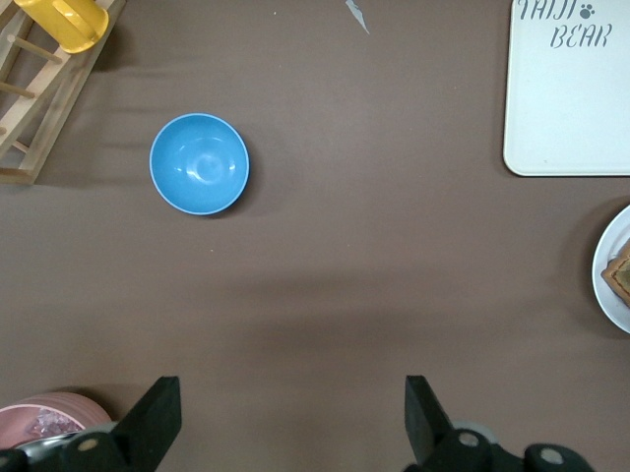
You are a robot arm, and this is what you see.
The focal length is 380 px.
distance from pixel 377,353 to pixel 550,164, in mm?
roughly 379 mm
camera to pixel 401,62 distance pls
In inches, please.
That's 21.1 in.
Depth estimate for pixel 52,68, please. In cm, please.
It's roughly 49.0 cm from the lens.
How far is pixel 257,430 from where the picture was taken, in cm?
I'd say 60.8 cm.
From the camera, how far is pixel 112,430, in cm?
Roughly 11.4 cm from the viewpoint.
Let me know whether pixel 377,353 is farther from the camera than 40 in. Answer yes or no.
No
